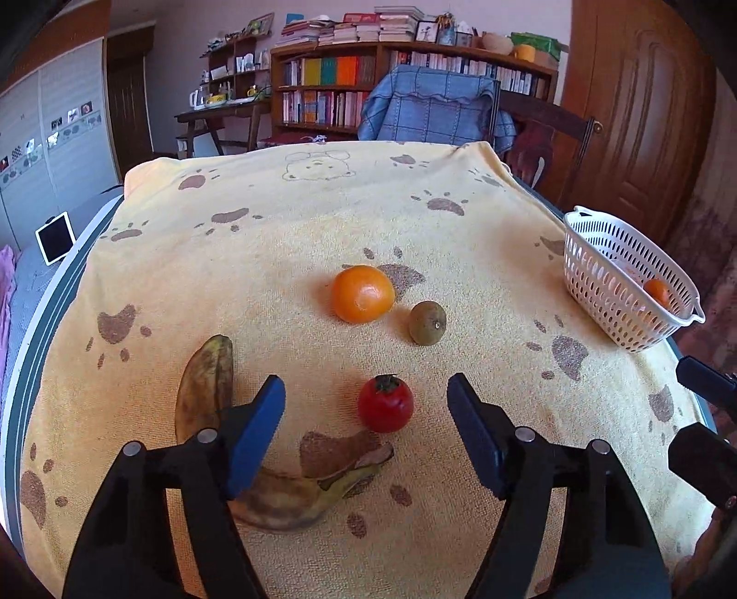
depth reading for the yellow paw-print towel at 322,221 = 27 cm
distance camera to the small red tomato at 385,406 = 13 cm
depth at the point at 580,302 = 22 cm
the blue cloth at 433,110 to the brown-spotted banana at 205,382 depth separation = 80 cm
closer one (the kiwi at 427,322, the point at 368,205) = the kiwi at 427,322
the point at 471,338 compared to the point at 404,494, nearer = the point at 404,494
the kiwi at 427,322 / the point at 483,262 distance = 12 cm
